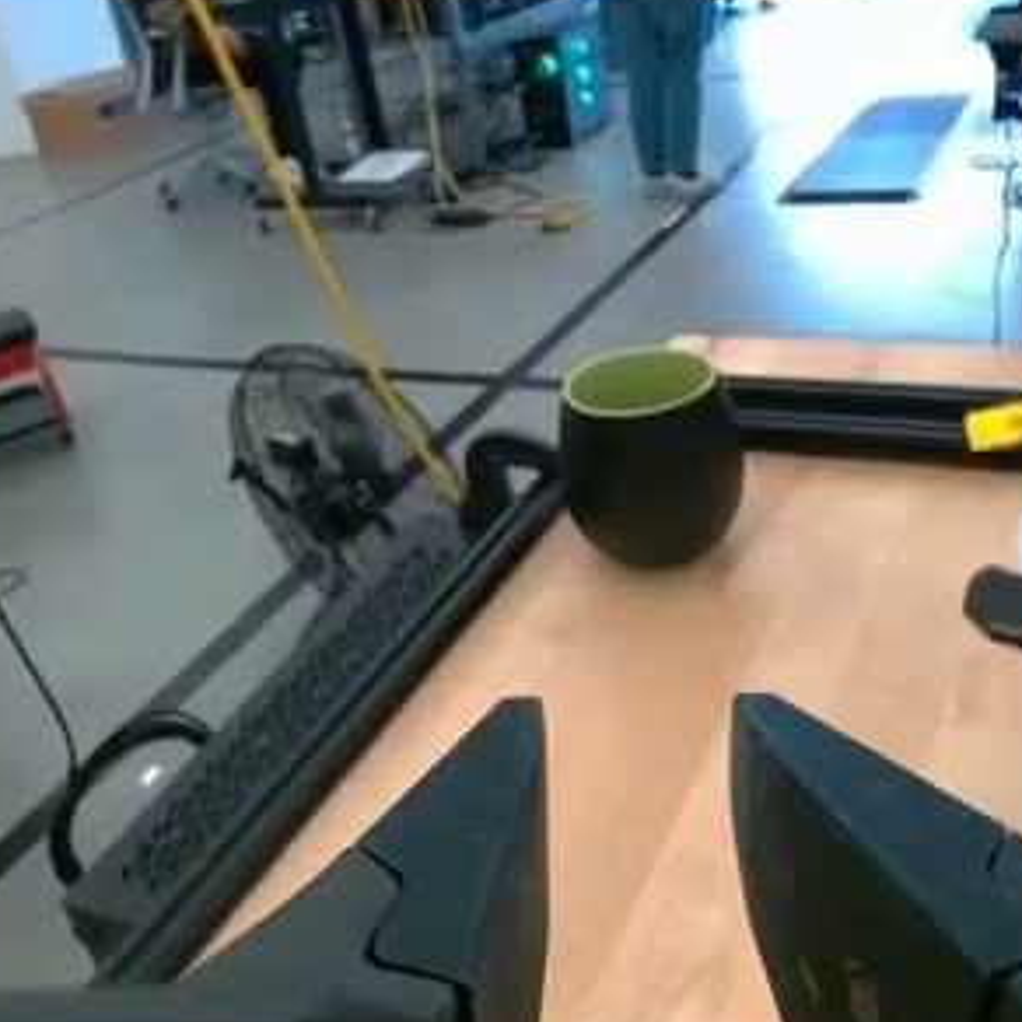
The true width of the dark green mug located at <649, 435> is 0.09 m.
